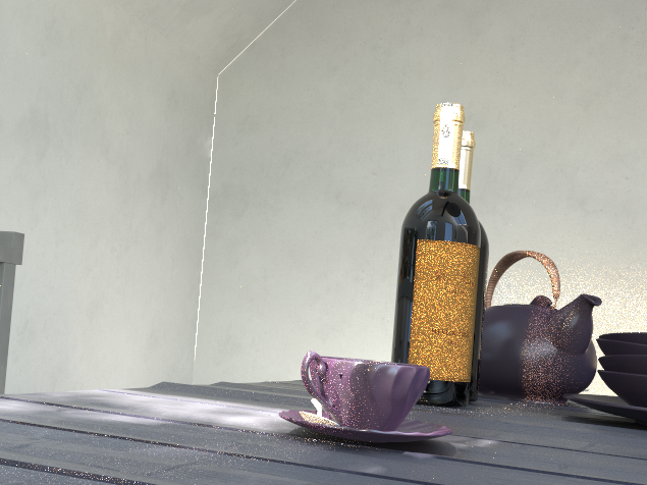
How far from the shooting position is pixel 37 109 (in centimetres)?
374

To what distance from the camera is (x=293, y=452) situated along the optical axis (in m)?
0.50

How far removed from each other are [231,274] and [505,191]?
1617 mm

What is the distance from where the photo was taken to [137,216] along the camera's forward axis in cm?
453

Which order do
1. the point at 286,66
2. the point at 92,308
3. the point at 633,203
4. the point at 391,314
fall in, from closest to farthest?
the point at 92,308, the point at 633,203, the point at 391,314, the point at 286,66

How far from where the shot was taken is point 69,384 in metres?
4.00

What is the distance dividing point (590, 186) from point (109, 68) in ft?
8.02

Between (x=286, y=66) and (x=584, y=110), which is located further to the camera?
(x=286, y=66)

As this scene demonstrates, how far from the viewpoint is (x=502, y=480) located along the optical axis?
18.5 inches

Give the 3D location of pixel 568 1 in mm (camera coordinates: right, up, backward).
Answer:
(1265, 1235, -4773)

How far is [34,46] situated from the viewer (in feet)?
12.2

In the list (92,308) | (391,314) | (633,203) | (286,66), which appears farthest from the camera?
(286,66)

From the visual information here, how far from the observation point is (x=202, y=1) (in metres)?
4.71

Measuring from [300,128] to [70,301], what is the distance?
70.9 inches

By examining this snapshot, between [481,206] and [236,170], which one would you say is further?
[236,170]

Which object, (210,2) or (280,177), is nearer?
(210,2)

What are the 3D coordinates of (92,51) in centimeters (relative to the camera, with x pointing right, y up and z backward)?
(-106, 88, -412)

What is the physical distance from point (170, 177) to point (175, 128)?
0.27 meters

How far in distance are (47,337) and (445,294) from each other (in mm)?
3173

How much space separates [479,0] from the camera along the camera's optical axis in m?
4.92

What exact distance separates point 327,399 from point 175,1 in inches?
168

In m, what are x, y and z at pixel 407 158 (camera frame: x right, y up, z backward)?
(0.45, 0.45, -4.94)

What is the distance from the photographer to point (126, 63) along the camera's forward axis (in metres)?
4.40
